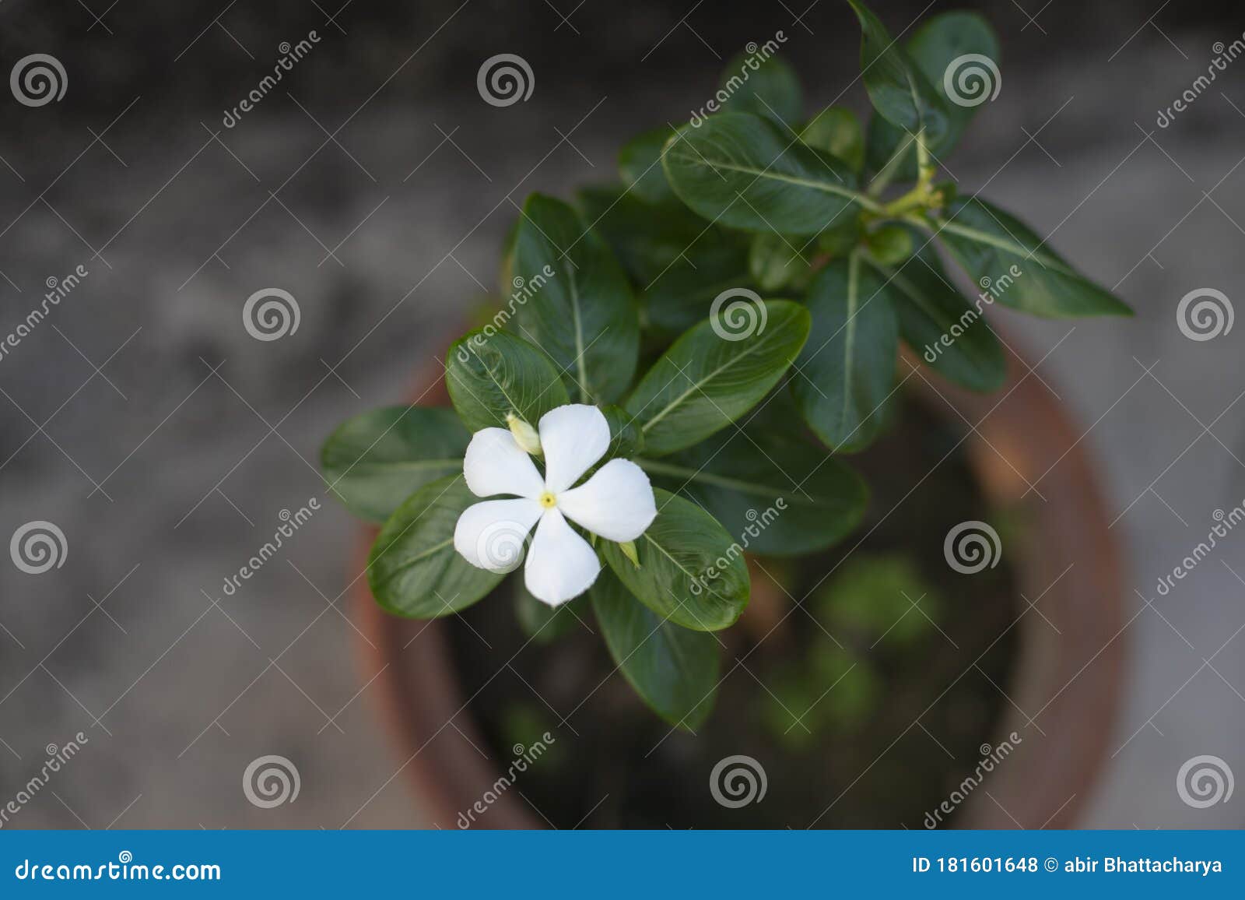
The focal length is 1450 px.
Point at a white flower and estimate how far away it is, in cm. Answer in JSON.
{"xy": [552, 501], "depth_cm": 31.4}
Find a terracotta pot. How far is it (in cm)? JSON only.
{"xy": [1039, 683], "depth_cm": 43.0}
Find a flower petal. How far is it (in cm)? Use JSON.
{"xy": [613, 501], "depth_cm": 30.5}
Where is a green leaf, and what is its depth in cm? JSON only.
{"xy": [766, 489], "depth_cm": 37.2}
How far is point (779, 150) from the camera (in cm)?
34.3
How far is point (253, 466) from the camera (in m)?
0.53
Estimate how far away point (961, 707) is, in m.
0.47
